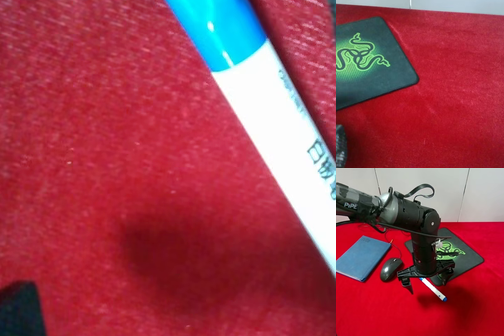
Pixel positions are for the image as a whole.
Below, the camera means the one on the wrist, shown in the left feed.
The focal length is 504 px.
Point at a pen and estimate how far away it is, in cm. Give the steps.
Pixel: (299, 147)
Opposite edges: (266, 164), (318, 131)
Apparent span = √((318 - 266)² + (164 - 131)²) = 62 px
Real span ≈ 1.6 cm
Distance from the camera = focal length × real span / apparent span = 504 × 1.6 / 62 = 13.0 cm
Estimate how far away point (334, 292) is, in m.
0.172
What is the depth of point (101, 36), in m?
0.124
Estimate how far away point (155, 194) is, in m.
0.148
